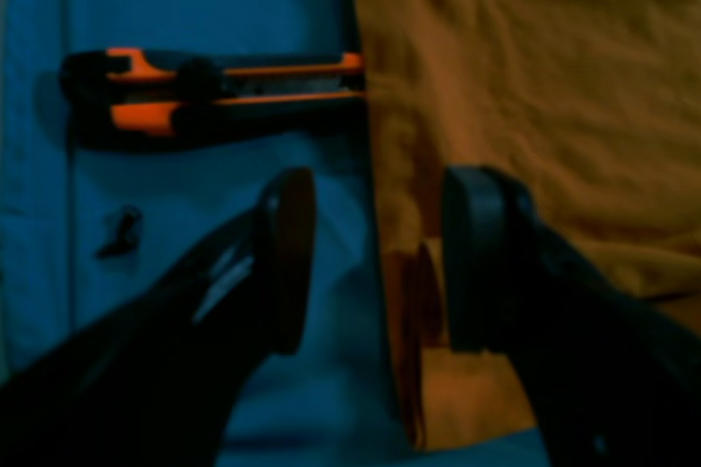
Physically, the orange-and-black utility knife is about 13 cm in length.
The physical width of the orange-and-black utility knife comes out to 4 cm.
